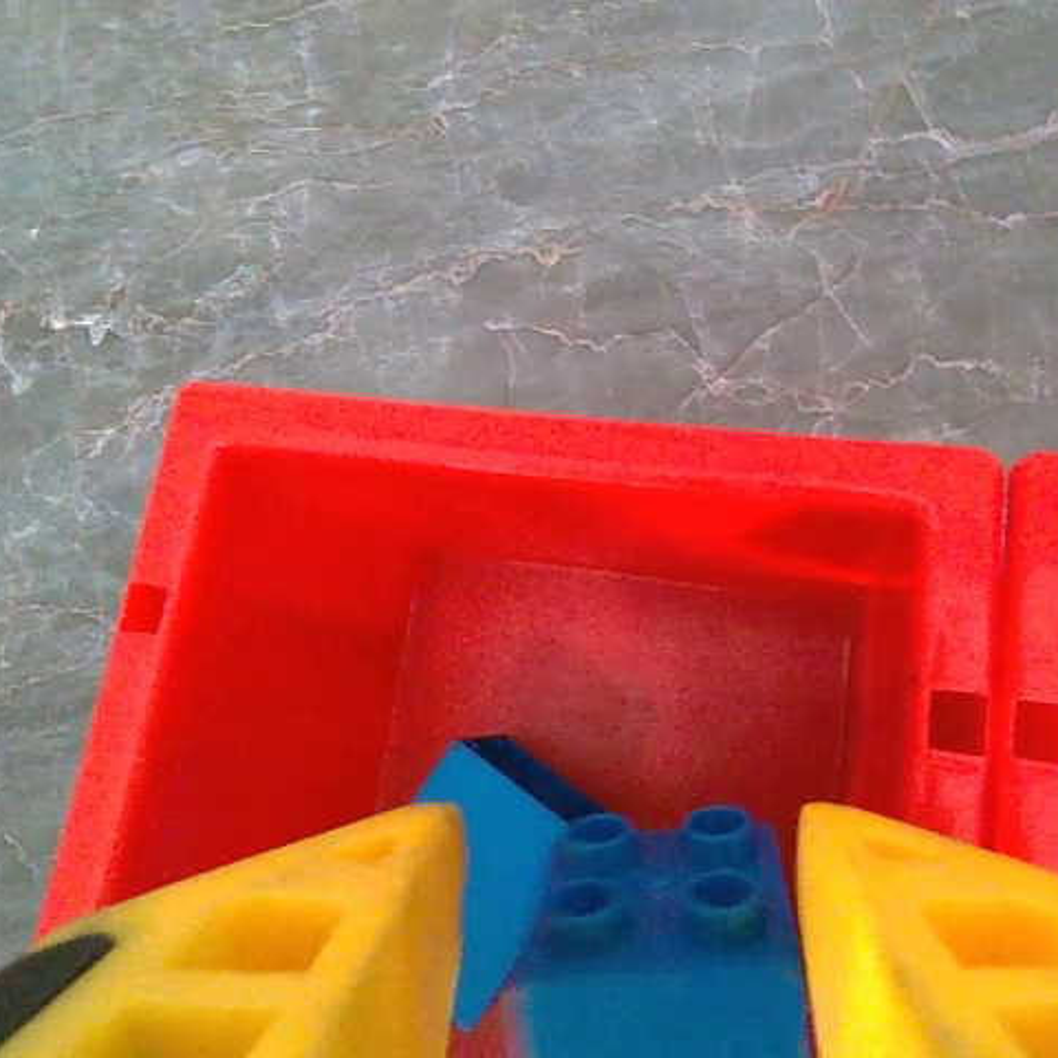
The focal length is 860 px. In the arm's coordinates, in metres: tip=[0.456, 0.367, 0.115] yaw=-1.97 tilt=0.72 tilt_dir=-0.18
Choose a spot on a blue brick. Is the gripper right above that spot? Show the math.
Blue brick: pixel (666, 937)
Where the gripper would land: (675, 819)
Gap right in the image: about 0.001 m
Gap up in the image: about -0.013 m
Image right, in the arm's axes = (cos(yaw), sin(yaw)) = (cos(-1.97), sin(-1.97)) = (-0.389, -0.921)
Image up, in the arm's axes = (-sin(yaw), cos(yaw)) = (0.921, -0.389)
Move = gap right * image right + gap up * image up = 0.001 * (-0.389, -0.921) + (-0.013) * (0.921, -0.389) = (-0.012, 0.004) m
Goal = tip + move = (0.456, 0.367) + (-0.012, 0.004) = (0.444, 0.371) m
Length of the move = sqrt((-0.012)^2 + 0.004^2) = 0.013 m
Lined up (within 0.02 m)? 0.013 < 0.02, so yes
